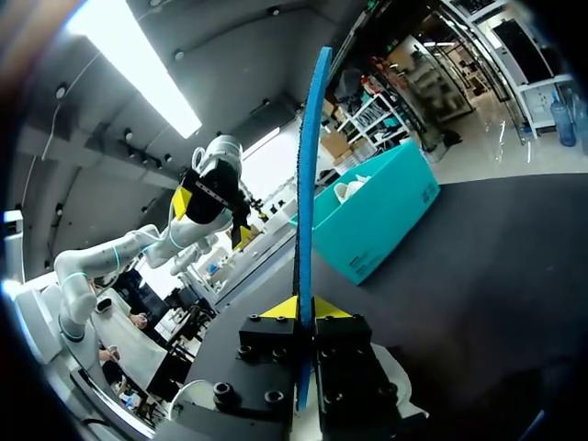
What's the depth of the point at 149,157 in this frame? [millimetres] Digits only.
2509
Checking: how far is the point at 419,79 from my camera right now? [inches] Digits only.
129.8
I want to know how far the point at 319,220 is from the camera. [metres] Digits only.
0.692
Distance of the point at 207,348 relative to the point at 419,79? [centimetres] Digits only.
609.9
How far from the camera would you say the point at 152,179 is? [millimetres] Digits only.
2715
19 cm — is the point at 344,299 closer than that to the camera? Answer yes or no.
No
